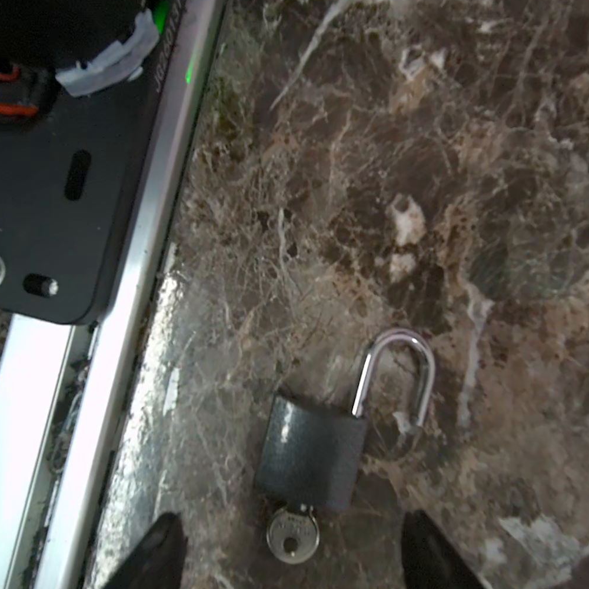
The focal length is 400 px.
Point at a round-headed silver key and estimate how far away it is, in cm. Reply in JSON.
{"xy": [292, 531], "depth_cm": 13.1}
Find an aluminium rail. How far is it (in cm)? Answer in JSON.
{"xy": [71, 382], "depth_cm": 13.4}
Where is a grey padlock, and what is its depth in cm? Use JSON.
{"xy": [313, 455], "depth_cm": 12.2}
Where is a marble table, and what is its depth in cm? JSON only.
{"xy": [586, 199], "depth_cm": 14.1}
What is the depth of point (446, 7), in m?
0.144
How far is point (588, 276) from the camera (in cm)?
13.9
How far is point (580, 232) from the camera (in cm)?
14.0
